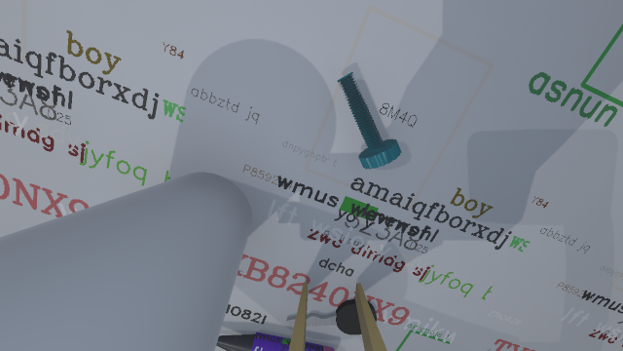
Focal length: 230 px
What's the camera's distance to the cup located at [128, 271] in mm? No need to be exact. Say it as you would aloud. forty-nine millimetres
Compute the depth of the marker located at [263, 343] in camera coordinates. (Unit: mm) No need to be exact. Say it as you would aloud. one hundred forty-five millimetres
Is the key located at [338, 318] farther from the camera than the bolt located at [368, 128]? yes
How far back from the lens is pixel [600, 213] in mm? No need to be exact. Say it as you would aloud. one hundred twenty-nine millimetres
